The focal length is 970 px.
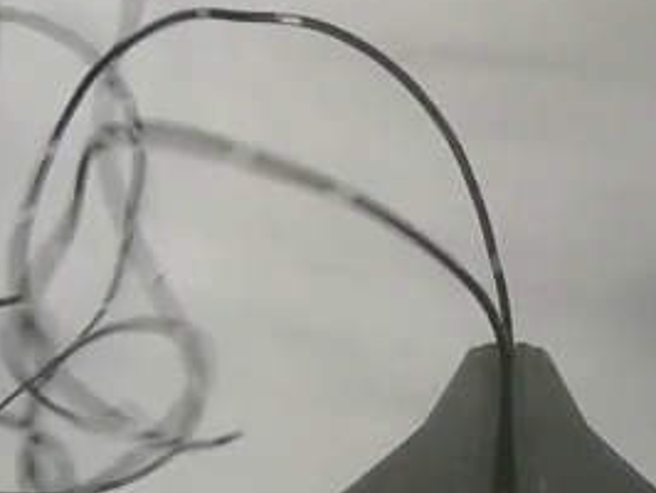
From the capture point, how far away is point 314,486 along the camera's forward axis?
0.897 feet

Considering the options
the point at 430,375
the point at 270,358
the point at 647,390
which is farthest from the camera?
the point at 270,358

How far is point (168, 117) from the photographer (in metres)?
0.294

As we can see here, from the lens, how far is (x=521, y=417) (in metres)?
0.108

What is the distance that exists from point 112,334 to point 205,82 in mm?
83

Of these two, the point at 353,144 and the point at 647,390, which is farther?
the point at 353,144

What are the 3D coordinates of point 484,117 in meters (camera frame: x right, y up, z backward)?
(0.040, 0.034, -0.243)

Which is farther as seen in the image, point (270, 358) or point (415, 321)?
point (270, 358)

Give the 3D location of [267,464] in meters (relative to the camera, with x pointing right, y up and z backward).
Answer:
(-0.017, -0.063, -0.281)

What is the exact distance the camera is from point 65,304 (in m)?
0.318

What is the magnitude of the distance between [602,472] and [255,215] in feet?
0.648

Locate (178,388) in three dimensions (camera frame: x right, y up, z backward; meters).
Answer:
(-0.043, -0.042, -0.297)

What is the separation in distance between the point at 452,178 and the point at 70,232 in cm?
13.0

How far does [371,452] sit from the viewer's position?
0.264 m

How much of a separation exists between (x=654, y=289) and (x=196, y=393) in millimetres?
141

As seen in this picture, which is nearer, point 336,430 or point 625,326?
point 625,326

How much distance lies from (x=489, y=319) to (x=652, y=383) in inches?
1.77

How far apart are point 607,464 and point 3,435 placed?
0.278 m

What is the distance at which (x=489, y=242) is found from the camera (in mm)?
243

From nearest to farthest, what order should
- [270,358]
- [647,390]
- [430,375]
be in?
[647,390] < [430,375] < [270,358]

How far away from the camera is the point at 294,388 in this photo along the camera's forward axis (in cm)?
27.5

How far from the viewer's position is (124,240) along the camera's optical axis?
30.5cm

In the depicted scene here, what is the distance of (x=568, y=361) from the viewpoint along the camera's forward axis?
0.765ft
